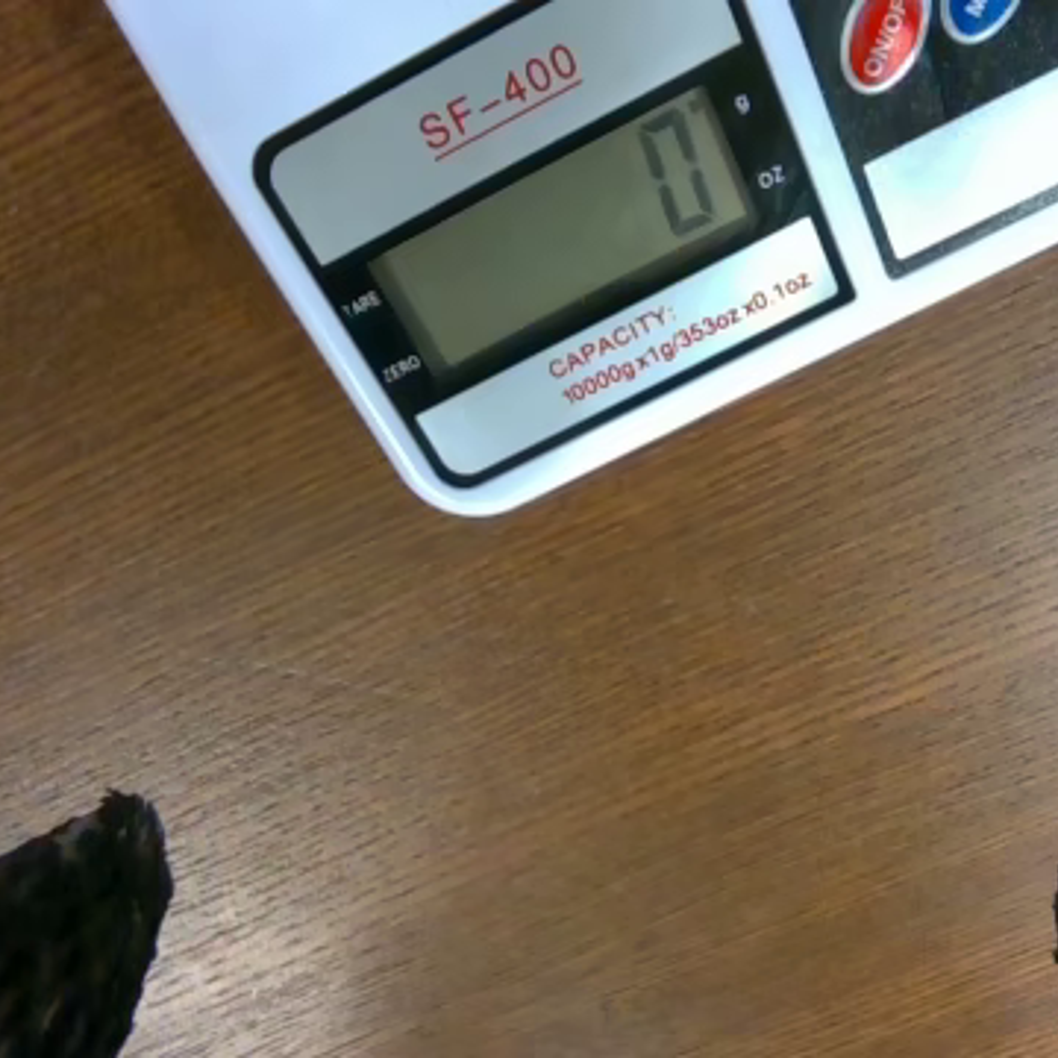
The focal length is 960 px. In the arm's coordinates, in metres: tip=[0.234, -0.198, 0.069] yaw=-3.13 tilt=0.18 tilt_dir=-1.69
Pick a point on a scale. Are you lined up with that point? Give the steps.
Scale: pixel (592, 204)
Where the gripper would land: (616, 593)
Gap right in the image ~ -0.004 m
Gap up in the image ~ 0.065 m
Image right, in the arm's axes = (cos(yaw), sin(yaw)) = (cos(-3.13), sin(-3.13)) = (-1.000, -0.012)
Image up, in the arm's axes = (-sin(yaw), cos(yaw)) = (0.012, -1.000)
Move = gap right * image right + gap up * image up = -0.004 * (-1.000, -0.012) + 0.065 * (0.012, -1.000) = (0.005, -0.065) m
New position = tip + move = (0.234, -0.198) + (0.005, -0.065) = (0.239, -0.263) m
Distance to move = sqrt(0.005**2 + (-0.065)**2) = 0.065 m
Lined up (within 0.02 m)? 0.065 >= 0.02, so no
